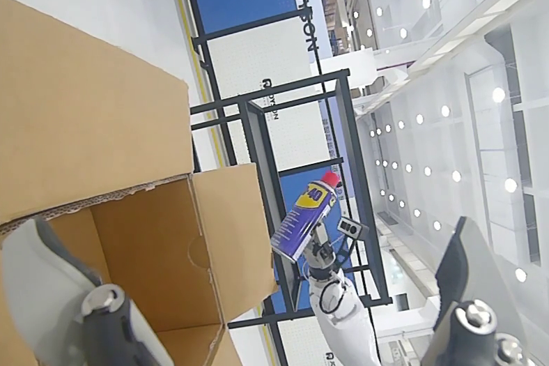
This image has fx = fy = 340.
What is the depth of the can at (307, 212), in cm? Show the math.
Physical span ≈ 19.6 cm
Opposite edges: (280, 254), (334, 173)
Span in pixels = √((334 - 280)² + (254 - 173)²) = 97 px
Distance = focal length × physical span / span in pixels = 340 × 19.6 / 97 = 68.7 cm
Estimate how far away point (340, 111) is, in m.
1.104
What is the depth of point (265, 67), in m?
3.020
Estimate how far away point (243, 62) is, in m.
3.026
